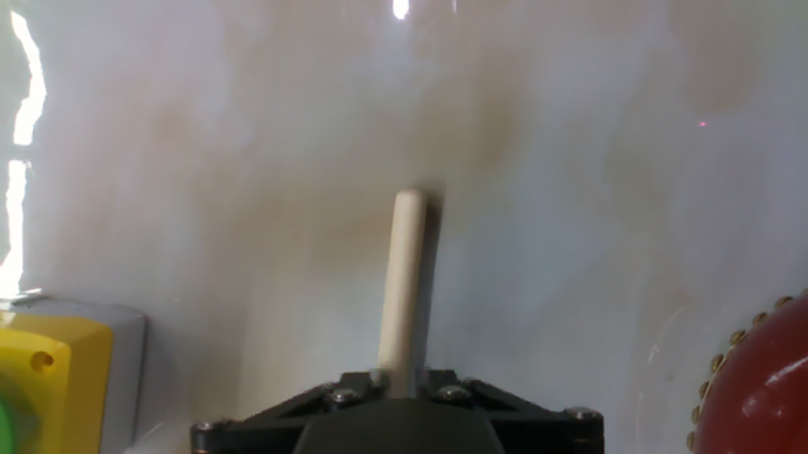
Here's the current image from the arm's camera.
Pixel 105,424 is 3.0 cm above the work surface.
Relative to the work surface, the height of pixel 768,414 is 5.4 cm.
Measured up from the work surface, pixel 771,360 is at 4.1 cm.
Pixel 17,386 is 7.0 cm above the work surface.
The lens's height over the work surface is 27.8 cm.
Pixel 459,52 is 0.0 cm above the work surface.
